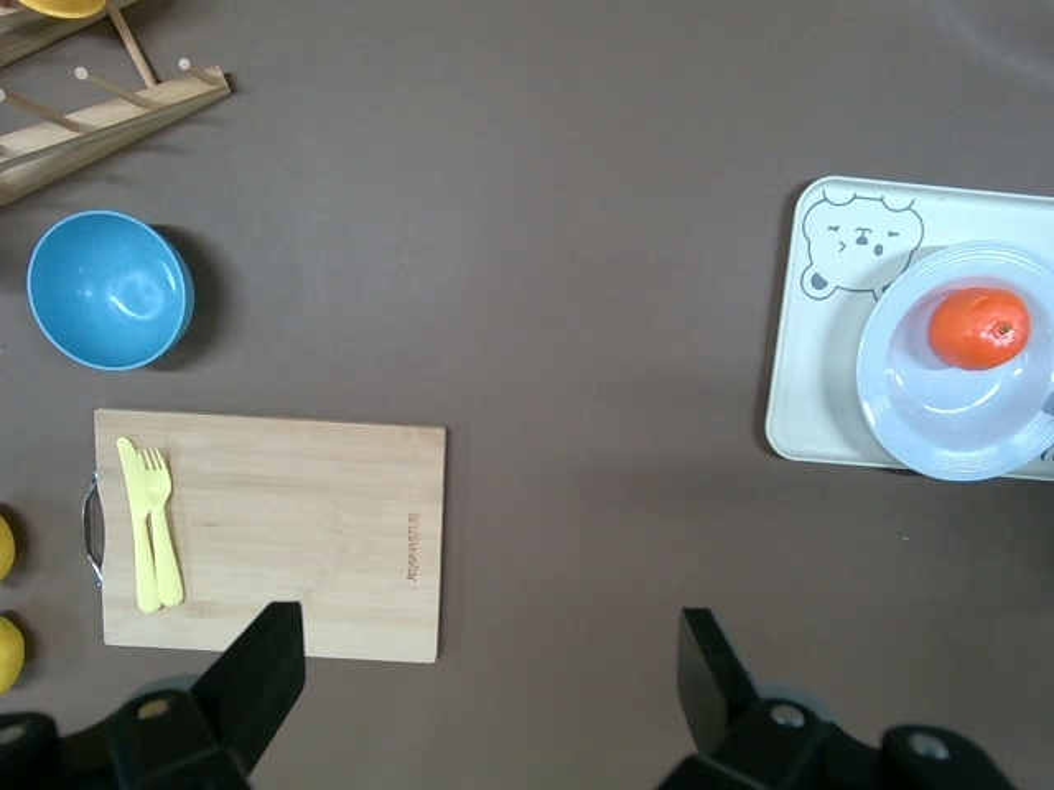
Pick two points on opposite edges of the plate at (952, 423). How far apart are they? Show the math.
True size ≈ 21.9 cm
Edge pixels: (955, 246), (955, 479)
Size in the image = 479 - 246 = 233 px
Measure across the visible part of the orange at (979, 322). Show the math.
True size ≈ 7.1 cm
Edge pixels: (979, 288), (979, 369)
Size in the image = 369 - 288 = 81 px
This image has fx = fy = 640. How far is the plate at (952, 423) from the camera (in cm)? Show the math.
Depth = focal length * true size / size in the image = 640 * 21.9 / 233 = 60.2 cm
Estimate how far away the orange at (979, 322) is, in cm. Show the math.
Depth = focal length * true size / size in the image = 640 * 7.1 / 81 = 56.1 cm
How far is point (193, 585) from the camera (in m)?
0.62
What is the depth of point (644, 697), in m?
0.65
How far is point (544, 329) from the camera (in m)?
0.60
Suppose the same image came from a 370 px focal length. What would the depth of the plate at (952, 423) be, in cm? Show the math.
Depth = focal length * true size / size in the image = 370 * 21.9 / 233 = 34.8 cm
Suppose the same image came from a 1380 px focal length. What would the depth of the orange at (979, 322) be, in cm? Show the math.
Depth = focal length * true size / size in the image = 1380 * 7.1 / 81 = 121.0 cm
